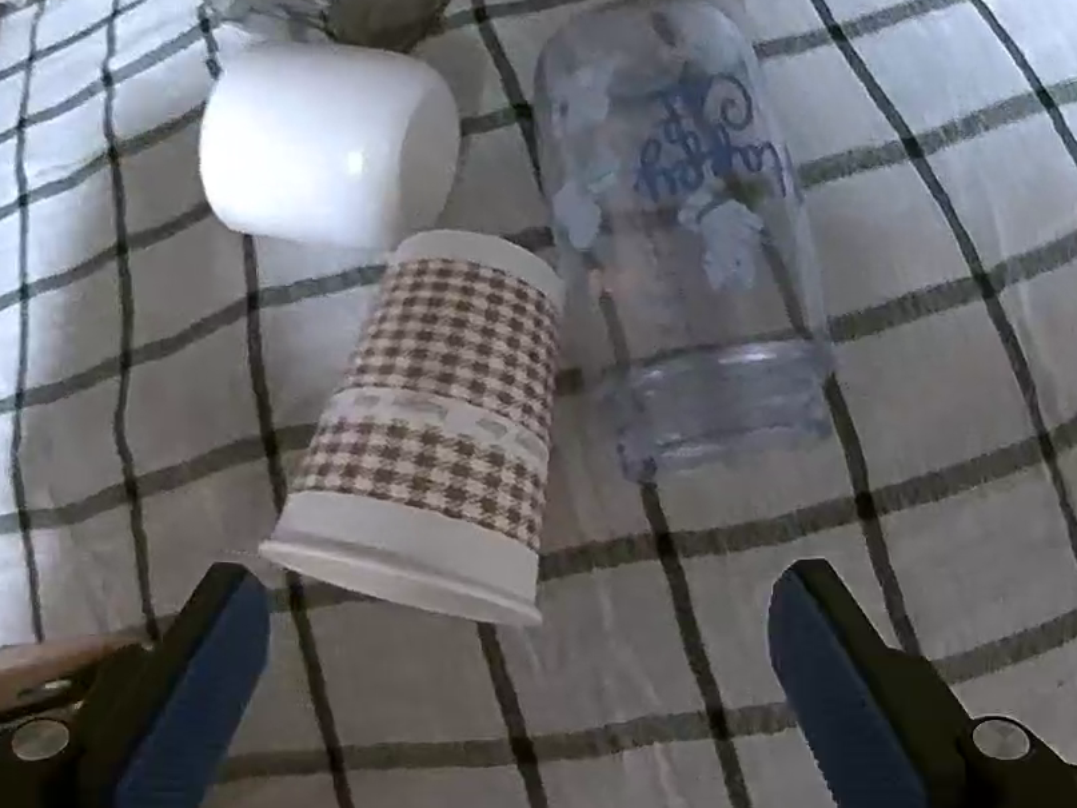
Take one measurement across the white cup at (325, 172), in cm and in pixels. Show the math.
True size ≈ 6.2 cm
Edges: (315, 244), (343, 47)
Size in pixels = √((343 - 315)² + (244 - 47)²) = 199 px
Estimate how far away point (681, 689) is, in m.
0.214
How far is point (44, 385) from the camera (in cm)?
30.5
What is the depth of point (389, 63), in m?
0.237
